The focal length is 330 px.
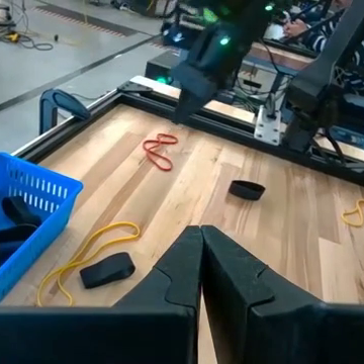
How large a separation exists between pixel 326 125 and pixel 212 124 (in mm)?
206

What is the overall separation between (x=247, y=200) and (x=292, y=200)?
82 millimetres

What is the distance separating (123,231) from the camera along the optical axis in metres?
0.39

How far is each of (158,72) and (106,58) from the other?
68.02 inches

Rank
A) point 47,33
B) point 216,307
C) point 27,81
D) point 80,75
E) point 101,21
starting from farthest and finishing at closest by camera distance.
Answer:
point 101,21 → point 47,33 → point 80,75 → point 27,81 → point 216,307

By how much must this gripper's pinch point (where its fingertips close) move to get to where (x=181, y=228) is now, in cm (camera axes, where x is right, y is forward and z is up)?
(-0.8, 31.3, -3.9)

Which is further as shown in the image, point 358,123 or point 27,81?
point 27,81

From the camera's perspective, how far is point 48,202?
37.3cm

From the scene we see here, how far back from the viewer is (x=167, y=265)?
0.244ft

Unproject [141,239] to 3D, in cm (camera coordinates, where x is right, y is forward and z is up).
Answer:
(-4.8, 39.0, -6.9)

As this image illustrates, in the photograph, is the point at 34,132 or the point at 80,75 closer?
the point at 34,132

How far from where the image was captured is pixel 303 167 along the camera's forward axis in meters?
0.63

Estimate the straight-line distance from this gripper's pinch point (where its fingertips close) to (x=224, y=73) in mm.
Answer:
340

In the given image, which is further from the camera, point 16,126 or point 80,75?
point 80,75

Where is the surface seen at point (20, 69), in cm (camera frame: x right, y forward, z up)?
(-144.5, 288.1, 100.9)

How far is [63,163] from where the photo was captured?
474 mm

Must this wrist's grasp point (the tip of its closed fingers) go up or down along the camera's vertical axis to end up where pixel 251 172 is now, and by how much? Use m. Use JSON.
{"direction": "up", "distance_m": 0.037}

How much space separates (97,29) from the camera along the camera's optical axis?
4448 mm

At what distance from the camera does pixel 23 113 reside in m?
2.28

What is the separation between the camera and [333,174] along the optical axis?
631 mm

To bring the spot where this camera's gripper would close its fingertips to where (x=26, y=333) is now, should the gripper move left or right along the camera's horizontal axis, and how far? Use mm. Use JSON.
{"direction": "left", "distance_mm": 24}

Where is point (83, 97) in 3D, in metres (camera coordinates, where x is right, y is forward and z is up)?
(-0.825, 2.714, 0.705)

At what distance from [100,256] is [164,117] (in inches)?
15.02

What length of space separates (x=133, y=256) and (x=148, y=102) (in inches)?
15.29

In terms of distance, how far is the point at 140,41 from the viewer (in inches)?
176.26

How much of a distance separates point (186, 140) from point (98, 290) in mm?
359

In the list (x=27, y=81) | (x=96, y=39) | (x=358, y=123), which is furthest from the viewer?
(x=96, y=39)
